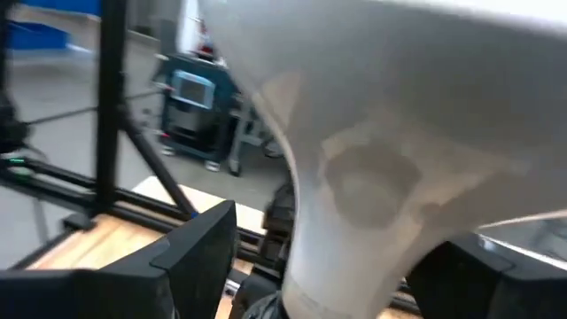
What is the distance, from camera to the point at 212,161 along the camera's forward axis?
239.7 cm

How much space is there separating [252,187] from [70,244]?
6.069 feet

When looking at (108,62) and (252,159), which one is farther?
(252,159)

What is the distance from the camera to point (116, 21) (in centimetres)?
43.5

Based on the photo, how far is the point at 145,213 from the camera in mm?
591

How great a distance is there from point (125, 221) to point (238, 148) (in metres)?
1.907

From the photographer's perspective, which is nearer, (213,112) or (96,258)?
(96,258)

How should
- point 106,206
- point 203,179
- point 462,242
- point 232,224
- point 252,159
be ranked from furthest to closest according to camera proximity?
point 252,159 → point 203,179 → point 106,206 → point 232,224 → point 462,242

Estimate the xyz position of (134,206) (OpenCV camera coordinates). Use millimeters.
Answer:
(-320, 97, 602)

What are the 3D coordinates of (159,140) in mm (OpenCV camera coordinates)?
(-1066, -175, 2421)

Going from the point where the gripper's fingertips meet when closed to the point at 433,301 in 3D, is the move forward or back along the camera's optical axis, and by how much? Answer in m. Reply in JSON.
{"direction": "back", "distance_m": 0.031}

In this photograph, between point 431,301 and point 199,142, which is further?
point 199,142

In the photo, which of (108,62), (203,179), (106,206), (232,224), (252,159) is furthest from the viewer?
(252,159)

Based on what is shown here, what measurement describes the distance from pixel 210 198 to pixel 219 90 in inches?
66.29

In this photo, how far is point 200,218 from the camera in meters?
0.085

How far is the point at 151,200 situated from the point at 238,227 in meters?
0.199

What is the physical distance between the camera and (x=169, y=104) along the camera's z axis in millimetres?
2346

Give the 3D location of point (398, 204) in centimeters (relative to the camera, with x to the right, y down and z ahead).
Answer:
(2.5, 1.0, 6.3)

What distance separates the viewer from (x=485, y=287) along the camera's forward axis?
0.060 metres

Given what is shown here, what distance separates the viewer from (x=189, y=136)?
247.2 centimetres

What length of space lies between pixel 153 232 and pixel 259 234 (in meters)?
0.216

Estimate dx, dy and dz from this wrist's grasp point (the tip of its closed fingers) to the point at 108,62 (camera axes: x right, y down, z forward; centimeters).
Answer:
(-29.5, -17.7, 34.5)

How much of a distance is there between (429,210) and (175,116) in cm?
254.5

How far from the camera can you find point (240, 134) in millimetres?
2424

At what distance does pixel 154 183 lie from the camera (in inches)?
27.51

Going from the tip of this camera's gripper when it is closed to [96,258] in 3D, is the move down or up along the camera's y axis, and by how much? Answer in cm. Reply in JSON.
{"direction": "down", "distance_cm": 14.7}

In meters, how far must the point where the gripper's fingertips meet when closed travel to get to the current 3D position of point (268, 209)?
0.447
